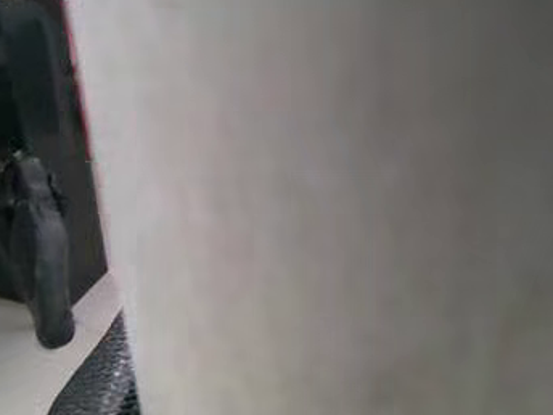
Depth estimate for the spot at (528,16), please. Give it in cm. Answer: 4.2 cm
How far from the spot at (299,119) is the spot at (528,16)? Give it in cm. Answer: 1.7 cm
How far from the camera would you say the spot at (44,251) is? Give it in cm. Answer: 22.3 cm
Estimate how far the spot at (229,394) lies from the spot at (44,251) in the physical scene. Give it in cm. Answer: 18.2 cm
How far is the spot at (444,90) from where the picture was taken? Give it in cm. Answer: 4.4 cm
How far does the spot at (299,119) lie from the point of view of this shot? Give it in cm. Answer: 4.6 cm
